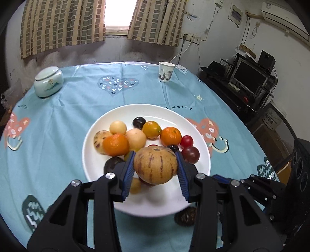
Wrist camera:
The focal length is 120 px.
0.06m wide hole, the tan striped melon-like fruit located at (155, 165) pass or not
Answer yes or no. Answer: Yes
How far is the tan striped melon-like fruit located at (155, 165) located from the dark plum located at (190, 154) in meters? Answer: 0.146m
